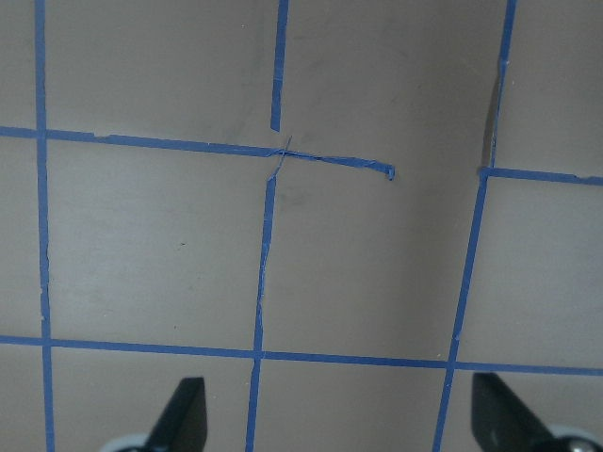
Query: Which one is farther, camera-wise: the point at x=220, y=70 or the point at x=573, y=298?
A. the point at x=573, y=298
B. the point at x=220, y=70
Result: A
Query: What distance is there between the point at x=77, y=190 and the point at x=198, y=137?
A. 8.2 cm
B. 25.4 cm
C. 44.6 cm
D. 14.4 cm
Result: D
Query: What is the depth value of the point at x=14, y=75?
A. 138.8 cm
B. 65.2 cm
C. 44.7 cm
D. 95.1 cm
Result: C
